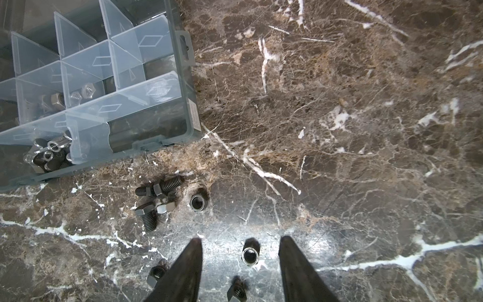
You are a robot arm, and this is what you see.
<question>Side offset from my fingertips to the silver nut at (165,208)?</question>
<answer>Just about 9.7 centimetres left.</answer>
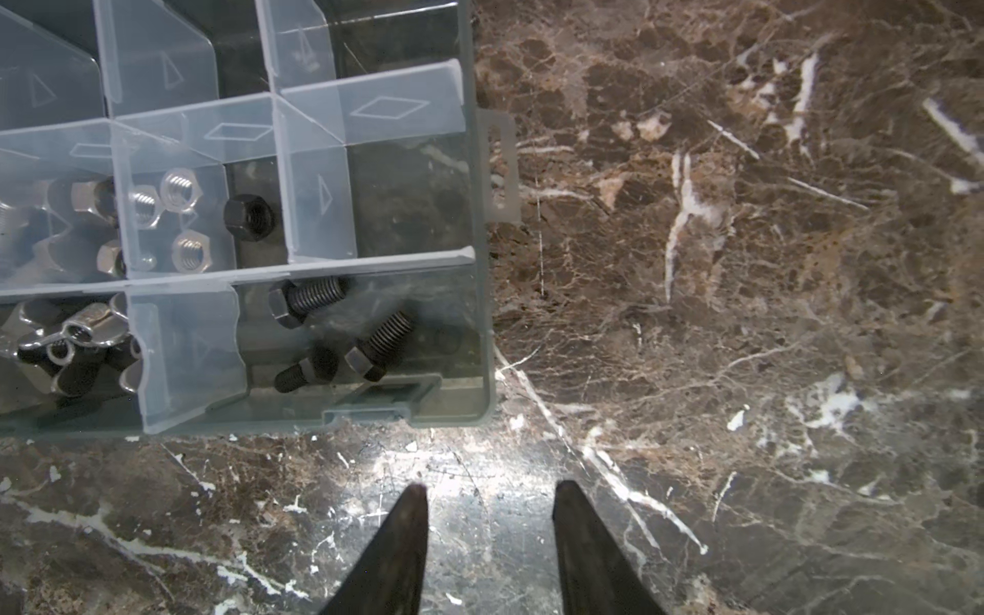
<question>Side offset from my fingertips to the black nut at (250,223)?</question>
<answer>Just about 12.7 centimetres left.</answer>
